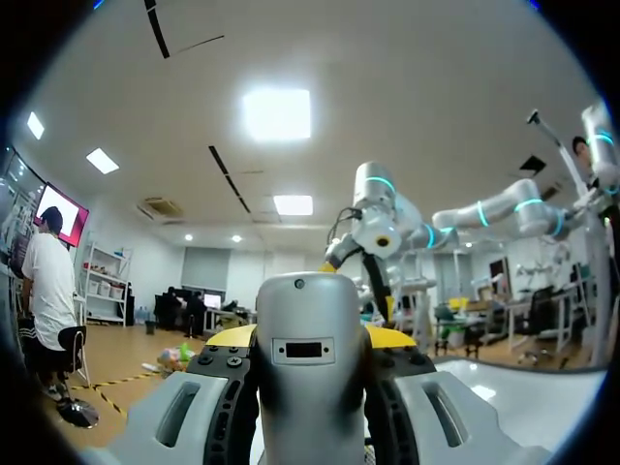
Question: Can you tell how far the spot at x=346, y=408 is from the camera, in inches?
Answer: about 2.6 inches

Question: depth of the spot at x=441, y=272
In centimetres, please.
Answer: about 418.3 centimetres

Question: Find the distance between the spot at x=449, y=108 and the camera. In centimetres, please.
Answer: about 138.3 centimetres

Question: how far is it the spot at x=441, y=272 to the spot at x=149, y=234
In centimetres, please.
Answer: about 717.6 centimetres

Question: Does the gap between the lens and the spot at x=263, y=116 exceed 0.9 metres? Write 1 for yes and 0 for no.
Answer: 1

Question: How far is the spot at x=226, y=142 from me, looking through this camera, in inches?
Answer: about 78.6 inches

